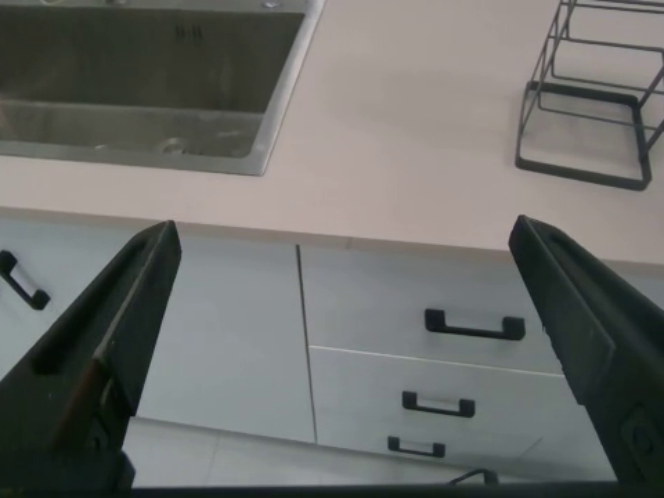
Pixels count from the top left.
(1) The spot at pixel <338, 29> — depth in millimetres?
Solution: 685 mm
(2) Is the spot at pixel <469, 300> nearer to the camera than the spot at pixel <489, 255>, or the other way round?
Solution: the spot at pixel <489, 255>
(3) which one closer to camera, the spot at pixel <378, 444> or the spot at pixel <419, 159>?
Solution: the spot at pixel <419, 159>
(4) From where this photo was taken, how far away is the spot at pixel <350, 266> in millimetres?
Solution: 456 mm
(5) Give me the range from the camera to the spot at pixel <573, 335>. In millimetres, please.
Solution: 103 mm
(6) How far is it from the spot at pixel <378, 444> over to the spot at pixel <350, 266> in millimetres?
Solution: 600 mm
